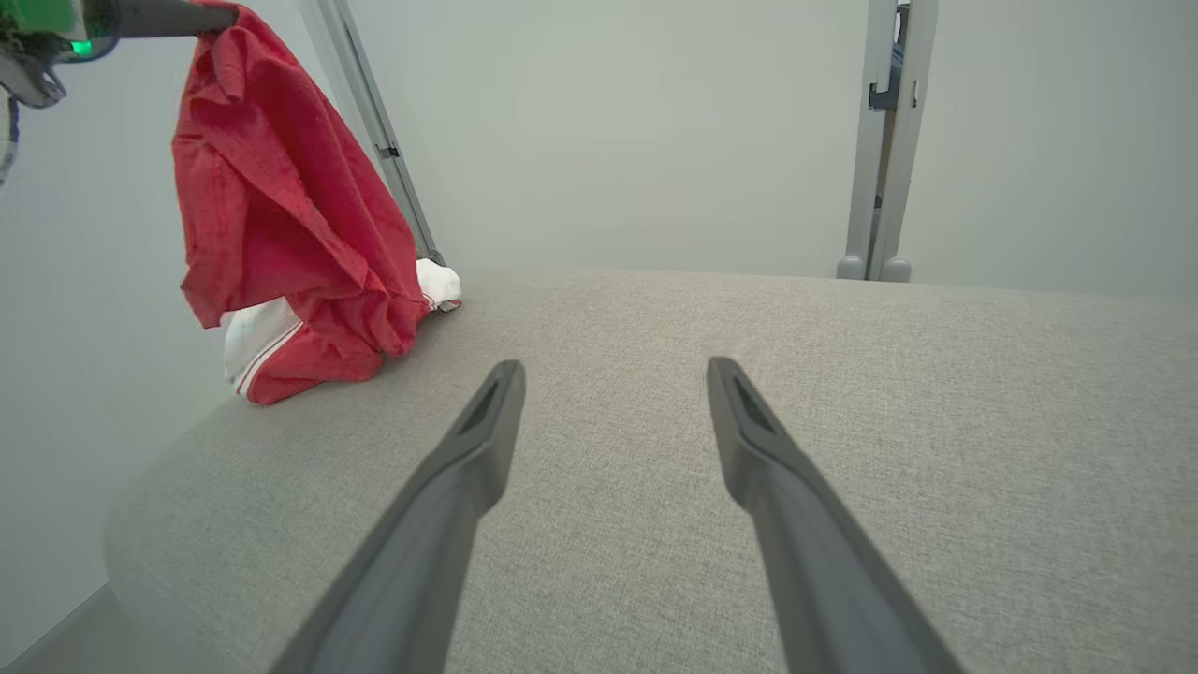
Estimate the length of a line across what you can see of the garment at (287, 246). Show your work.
Real span ~ 26.2 cm
Edges: (186, 82), (369, 378)
Span in pixels = sqrt((369 - 186)**2 + (378 - 82)**2) = 348 px
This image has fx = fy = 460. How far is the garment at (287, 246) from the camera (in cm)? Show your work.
Distance from the camera = focal length * real span / span in pixels = 460 * 26.2 / 348 = 34.6 cm
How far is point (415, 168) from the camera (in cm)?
109.9
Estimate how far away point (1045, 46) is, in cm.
54.2
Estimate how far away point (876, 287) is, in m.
0.450
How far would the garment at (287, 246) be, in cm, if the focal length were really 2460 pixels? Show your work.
Distance from the camera = focal length * real span / span in pixels = 2460 * 26.2 / 348 = 185.2 cm
